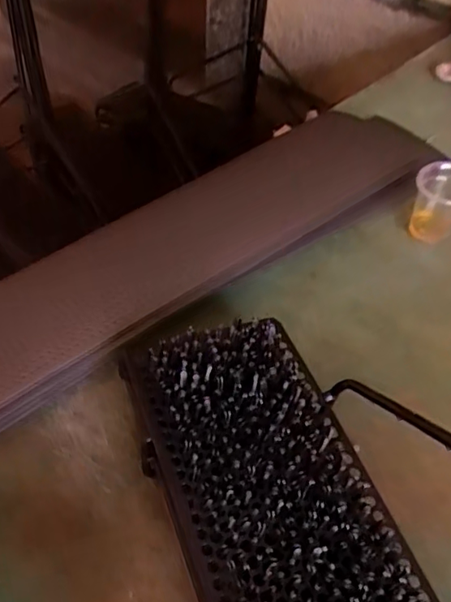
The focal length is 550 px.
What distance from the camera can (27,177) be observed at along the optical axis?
4.027ft

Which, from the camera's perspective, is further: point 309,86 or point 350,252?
point 309,86

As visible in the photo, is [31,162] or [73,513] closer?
[73,513]

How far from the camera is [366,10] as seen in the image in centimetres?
129.7

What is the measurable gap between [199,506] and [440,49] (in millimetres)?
891

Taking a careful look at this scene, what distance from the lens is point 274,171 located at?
28.57 inches

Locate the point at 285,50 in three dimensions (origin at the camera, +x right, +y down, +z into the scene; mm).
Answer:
(130, -589, 1537)

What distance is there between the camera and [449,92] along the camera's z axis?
92.6 cm

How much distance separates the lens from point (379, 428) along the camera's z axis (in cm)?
51.1

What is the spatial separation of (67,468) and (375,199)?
48.8 centimetres

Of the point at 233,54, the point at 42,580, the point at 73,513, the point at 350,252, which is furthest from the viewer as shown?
the point at 233,54

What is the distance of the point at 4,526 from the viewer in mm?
416

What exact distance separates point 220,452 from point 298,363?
0.118 m

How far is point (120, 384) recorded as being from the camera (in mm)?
518

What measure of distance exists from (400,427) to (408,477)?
0.149ft

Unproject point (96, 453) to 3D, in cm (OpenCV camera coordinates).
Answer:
(-11.9, 14.0, 47.4)

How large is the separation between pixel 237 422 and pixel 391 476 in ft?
0.566

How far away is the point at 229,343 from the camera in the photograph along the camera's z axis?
18.38 inches

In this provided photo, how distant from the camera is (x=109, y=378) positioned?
0.524m

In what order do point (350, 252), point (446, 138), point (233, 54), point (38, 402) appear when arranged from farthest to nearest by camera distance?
1. point (233, 54)
2. point (446, 138)
3. point (350, 252)
4. point (38, 402)

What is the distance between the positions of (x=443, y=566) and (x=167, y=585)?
8.82 inches

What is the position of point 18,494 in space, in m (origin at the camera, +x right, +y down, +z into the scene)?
(-0.182, 0.169, 0.438)
